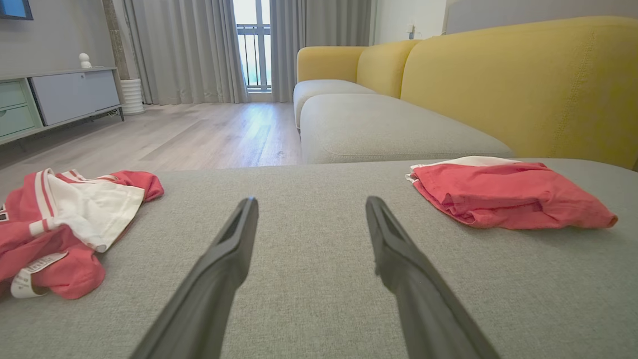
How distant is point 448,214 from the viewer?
319 millimetres

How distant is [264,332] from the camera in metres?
0.196

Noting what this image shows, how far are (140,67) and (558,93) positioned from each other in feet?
13.556

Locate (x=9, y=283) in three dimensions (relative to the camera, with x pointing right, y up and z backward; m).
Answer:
(-0.271, -0.091, -0.214)

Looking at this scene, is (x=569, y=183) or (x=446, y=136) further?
(x=446, y=136)

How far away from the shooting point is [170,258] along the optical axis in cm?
25.8

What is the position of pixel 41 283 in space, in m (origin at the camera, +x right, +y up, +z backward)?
(-0.236, -0.088, -0.212)

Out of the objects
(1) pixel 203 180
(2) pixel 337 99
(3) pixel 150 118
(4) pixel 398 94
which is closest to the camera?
(1) pixel 203 180

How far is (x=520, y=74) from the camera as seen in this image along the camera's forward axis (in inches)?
31.31

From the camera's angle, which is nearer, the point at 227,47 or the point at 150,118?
the point at 150,118

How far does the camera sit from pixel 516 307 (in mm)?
218

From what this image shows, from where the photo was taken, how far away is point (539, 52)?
0.738m

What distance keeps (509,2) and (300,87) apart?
1.476m

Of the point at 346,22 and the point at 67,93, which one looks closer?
the point at 67,93

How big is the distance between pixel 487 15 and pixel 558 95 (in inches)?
38.32

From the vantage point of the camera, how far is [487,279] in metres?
0.240

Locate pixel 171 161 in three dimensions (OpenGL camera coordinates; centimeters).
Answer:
(-86.8, 10.4, -157.1)

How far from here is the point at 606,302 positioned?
0.723ft

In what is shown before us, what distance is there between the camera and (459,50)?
1106 millimetres

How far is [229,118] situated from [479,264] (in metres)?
2.731

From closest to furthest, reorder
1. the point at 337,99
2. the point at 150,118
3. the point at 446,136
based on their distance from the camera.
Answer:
the point at 446,136, the point at 337,99, the point at 150,118

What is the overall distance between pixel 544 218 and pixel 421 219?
0.121 metres

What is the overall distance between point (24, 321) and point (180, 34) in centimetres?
395.7
